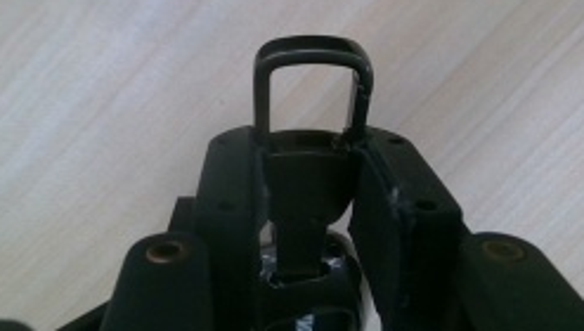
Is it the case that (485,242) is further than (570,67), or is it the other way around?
(570,67)

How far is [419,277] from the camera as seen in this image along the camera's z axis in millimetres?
80

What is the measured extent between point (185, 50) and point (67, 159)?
6.0 centimetres

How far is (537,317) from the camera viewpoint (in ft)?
0.202

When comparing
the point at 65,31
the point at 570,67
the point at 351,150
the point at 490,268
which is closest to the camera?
the point at 490,268

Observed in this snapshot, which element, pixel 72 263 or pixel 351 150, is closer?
pixel 351 150

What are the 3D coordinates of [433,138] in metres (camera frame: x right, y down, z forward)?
(0.053, -0.011, 0.198)

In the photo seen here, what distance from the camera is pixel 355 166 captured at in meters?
0.101

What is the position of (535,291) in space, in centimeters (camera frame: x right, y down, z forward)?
(3.0, 1.6, 6.6)

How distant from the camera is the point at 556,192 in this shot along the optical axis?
20.7 centimetres

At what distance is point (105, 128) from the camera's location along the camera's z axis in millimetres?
185

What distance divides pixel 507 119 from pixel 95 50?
0.156 meters

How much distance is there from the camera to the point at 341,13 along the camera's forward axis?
18.6 centimetres

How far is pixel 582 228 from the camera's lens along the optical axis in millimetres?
211

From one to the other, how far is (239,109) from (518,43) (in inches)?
4.22

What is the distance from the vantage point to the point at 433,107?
0.644ft

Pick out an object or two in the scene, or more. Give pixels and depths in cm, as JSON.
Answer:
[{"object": "black key fob", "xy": [313, 315], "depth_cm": 9.7}]
